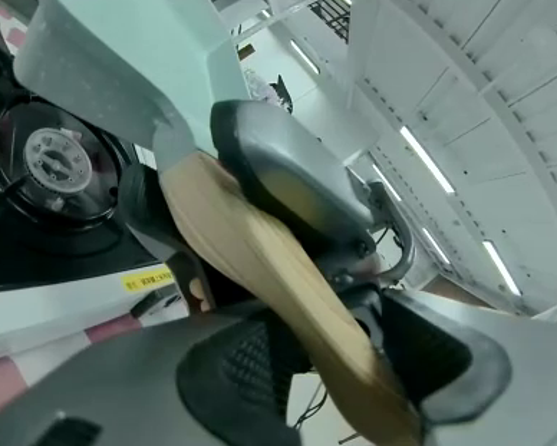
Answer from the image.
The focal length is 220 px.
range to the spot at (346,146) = 173 inches.
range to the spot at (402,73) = 84 inches.
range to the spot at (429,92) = 75 inches.
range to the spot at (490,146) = 61 inches.
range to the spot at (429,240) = 169 inches.
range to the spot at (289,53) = 164 inches.
